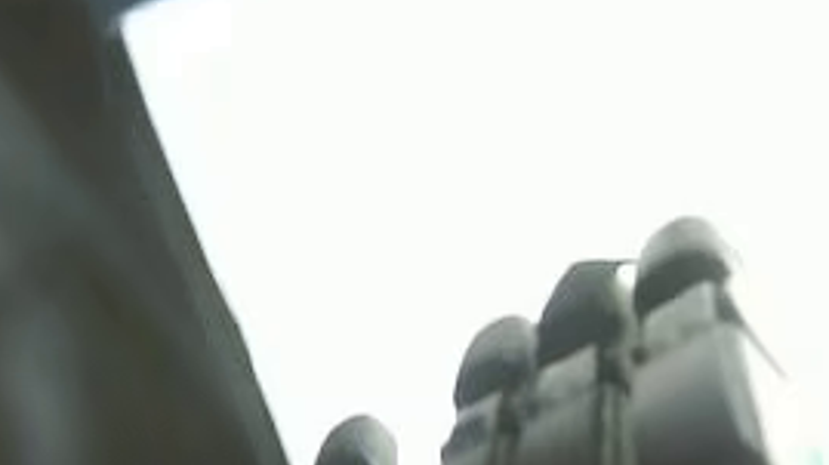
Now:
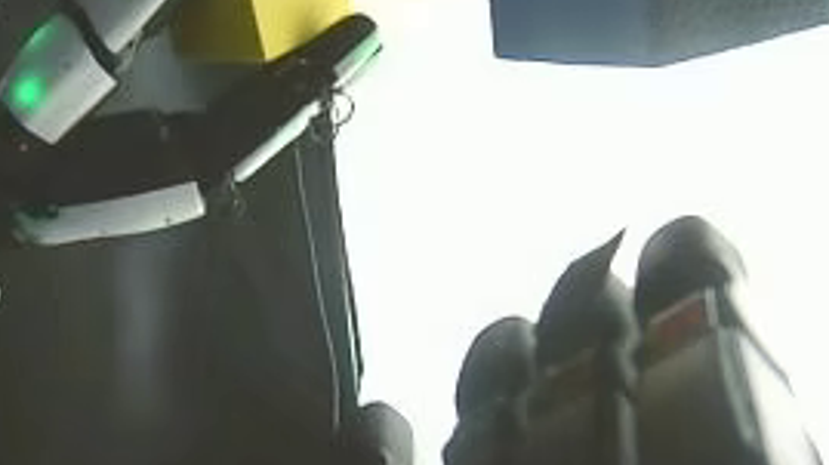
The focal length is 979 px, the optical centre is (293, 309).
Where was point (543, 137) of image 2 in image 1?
[374, 129]
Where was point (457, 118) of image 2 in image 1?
[281, 131]
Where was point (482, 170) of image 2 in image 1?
[322, 183]
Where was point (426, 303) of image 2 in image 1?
[309, 346]
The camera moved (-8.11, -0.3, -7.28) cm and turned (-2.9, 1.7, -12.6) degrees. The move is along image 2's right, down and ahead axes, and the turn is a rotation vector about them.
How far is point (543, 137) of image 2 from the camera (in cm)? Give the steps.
Match in image 1: (374, 129)
Lens distortion: small
Corrected for the turn = (374, 129) rotated by (2.9, -1.7, 12.6) degrees = (389, 97)
Disparity in x = 389 − 543 = -154 px
Pixels from centre = 389 − 293 = 96 px
Depth = (focal length × move right − pixels from centre × move ahead) ÷ disparity = (979 × (-8.11) − 96 × (-7.28)) ÷ (-154) = (-7939.69 − (-698.88)) ÷ (-154) = -7240.81 ÷ (-154) = 47.0 cm
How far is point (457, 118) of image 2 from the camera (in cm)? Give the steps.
Match in image 1: (281, 131)
Lens distortion: small
Corrected for the turn = (281, 131) rotated by (2.9, -1.7, 12.6) degrees = (297, 78)
Disparity in x = 297 − 457 = -160 px
Pixels from centre = 297 − 293 = 4 px
Depth = (focal length × move right − pixels from centre × move ahead) ÷ disparity = (979 × (-8.11) − 4 × (-7.28)) ÷ (-160) = (-7939.69 − (-29.12)) ÷ (-160) = -7910.57 ÷ (-160) = 49.4 cm
